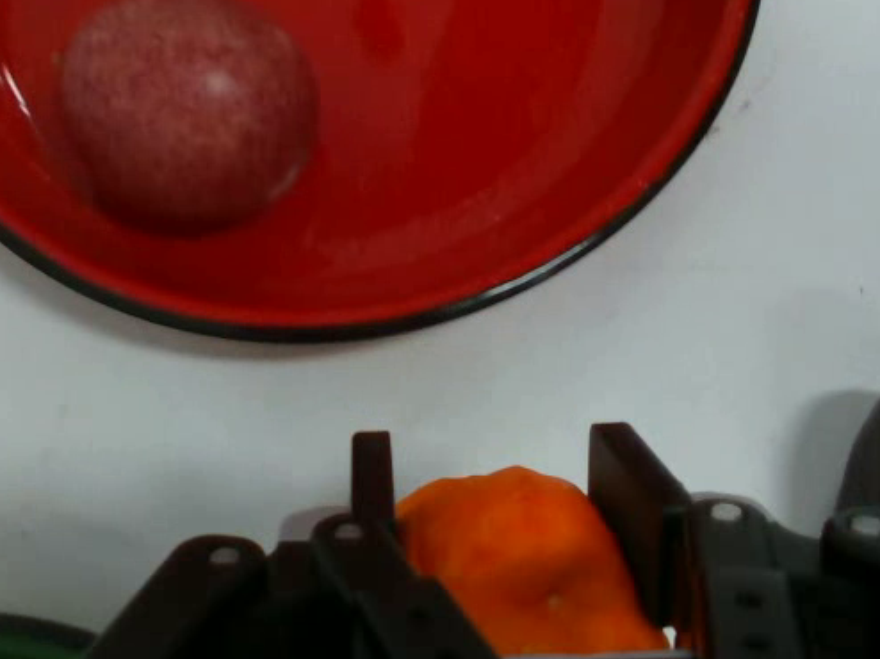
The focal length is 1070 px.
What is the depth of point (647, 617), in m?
0.16
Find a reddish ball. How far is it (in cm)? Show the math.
Position in the image: (187, 107)
Opposite edges: (75, 32), (287, 188)
Size in the image = √((287 - 75)² + (188 - 32)²) = 263 px
Real size ≈ 6.2 cm
Distance from the camera = focal length × real size / size in the image = 1070 × 6.2 / 263 = 25.2 cm
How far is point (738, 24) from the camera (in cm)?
26.6
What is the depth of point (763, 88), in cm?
30.0
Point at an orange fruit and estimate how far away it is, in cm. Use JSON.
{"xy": [526, 558], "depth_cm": 16.7}
